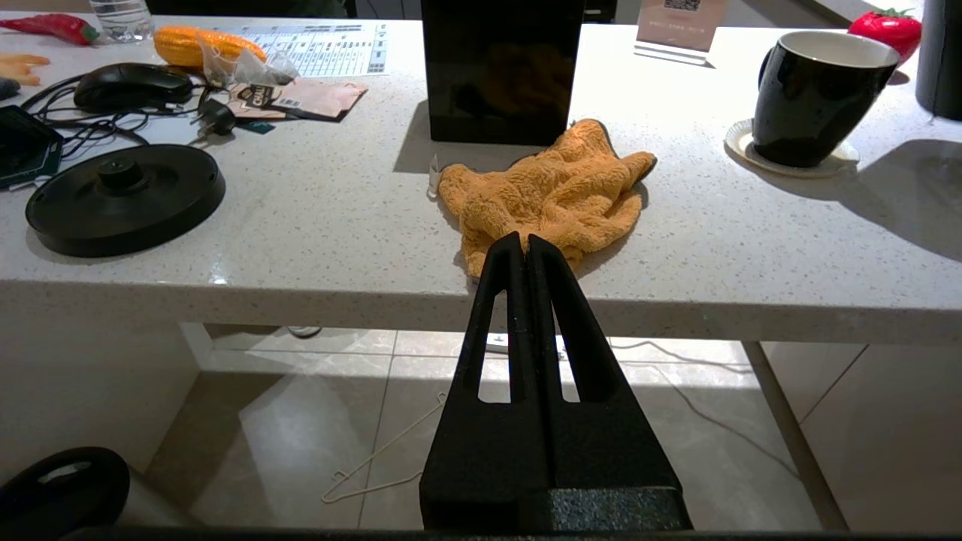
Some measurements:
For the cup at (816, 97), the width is 3.8 in.
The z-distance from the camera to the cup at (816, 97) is 16.2 in.
